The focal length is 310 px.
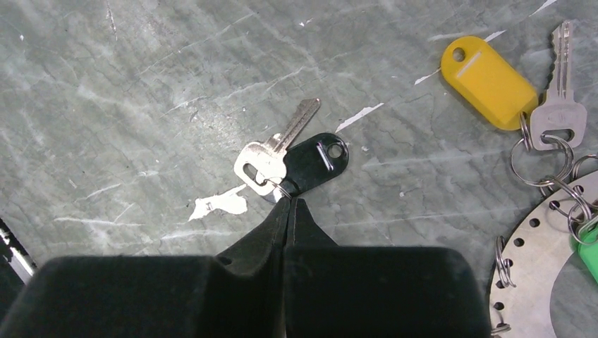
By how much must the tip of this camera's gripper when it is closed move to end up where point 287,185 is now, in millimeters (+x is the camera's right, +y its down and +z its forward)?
(-3, -10, 2)

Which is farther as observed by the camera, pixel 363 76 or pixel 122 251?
pixel 122 251

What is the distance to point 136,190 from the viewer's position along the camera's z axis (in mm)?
164

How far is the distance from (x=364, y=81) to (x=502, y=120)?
62 millimetres

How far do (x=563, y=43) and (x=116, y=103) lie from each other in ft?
0.682

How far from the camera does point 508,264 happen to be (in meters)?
0.146

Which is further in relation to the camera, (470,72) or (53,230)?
(53,230)

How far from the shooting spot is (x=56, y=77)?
157 mm

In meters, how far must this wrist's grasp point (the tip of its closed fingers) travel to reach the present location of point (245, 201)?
0.026

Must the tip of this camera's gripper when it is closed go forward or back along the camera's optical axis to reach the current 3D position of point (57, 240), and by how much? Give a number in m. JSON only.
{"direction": "forward", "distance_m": 0.027}

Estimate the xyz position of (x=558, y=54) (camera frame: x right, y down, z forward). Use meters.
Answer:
(0.107, -0.048, 0.128)

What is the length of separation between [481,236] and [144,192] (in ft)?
0.571

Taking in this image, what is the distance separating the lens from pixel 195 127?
0.503ft

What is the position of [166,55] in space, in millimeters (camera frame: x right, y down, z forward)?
(-67, -54, 148)

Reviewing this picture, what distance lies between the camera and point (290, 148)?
149mm

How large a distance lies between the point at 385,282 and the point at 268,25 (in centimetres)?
13.5

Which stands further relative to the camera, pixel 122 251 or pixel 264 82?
pixel 122 251

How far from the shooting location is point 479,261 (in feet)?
0.492

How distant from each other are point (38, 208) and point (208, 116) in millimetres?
118

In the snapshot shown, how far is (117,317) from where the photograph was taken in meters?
0.030

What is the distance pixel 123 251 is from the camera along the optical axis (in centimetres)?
17.2

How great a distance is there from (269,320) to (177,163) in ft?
0.384

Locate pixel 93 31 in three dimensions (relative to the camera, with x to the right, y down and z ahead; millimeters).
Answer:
(-105, -68, 150)

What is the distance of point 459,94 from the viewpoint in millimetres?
136

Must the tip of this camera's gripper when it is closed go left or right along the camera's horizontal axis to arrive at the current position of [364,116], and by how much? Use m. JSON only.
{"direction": "right", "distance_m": 0.034}
